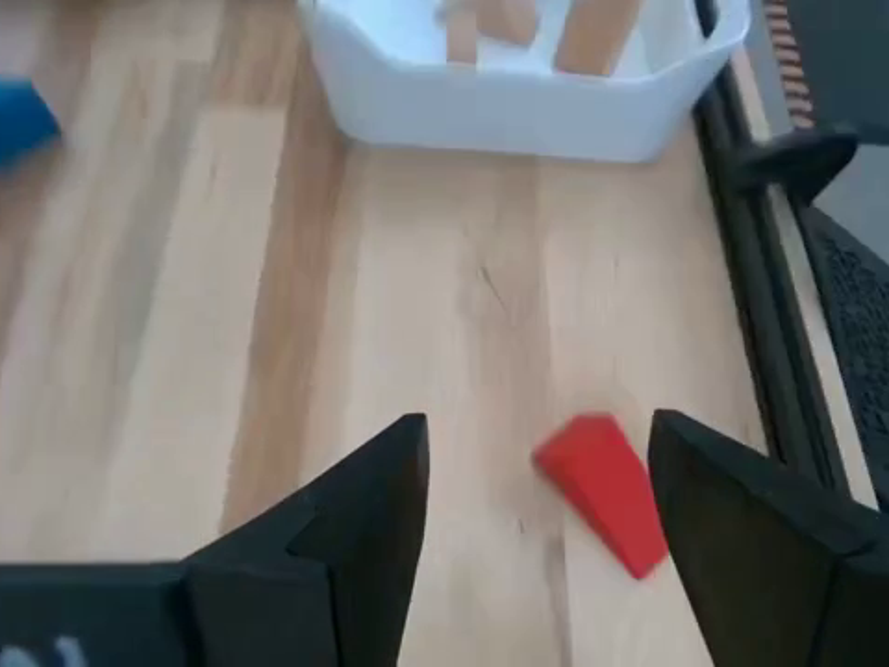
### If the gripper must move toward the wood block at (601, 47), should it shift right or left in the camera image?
right

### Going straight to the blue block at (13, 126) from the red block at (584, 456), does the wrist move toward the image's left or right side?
left

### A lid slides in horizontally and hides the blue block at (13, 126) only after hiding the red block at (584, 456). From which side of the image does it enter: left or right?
right

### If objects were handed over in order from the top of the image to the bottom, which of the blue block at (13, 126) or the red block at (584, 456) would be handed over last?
the red block

